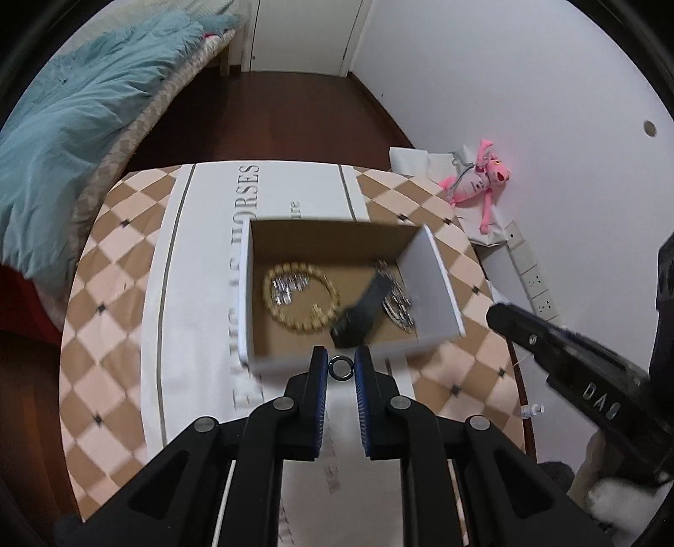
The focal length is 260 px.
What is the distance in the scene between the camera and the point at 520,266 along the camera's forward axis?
709mm

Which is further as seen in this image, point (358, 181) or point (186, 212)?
point (358, 181)

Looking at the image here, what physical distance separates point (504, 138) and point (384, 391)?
0.980 meters

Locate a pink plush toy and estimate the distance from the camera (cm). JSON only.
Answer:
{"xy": [474, 181], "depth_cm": 73.9}

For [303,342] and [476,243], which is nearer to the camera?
[303,342]

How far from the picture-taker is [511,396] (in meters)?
0.263

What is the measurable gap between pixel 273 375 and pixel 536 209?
853 millimetres

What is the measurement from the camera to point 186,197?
0.285m

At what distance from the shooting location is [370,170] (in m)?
0.391

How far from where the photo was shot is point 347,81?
1746mm

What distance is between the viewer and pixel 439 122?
0.960 m

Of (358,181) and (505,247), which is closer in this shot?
(358,181)

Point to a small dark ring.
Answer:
(340,367)

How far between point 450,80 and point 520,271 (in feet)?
2.903

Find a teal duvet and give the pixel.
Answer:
[63,126]

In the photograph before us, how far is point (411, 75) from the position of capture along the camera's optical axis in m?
1.040

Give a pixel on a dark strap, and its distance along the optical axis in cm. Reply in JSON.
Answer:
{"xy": [362, 314], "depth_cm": 21.6}

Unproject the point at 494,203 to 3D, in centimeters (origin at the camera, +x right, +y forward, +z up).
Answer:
(56.4, 77.9, 30.1)

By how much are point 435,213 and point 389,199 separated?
0.079 metres

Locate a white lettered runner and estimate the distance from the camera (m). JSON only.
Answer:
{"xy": [202, 269], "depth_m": 0.249}

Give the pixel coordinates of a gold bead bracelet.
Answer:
(295, 322)

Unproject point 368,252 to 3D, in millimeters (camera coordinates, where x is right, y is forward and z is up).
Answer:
(33, 284, 37)

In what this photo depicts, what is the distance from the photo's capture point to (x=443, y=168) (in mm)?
881
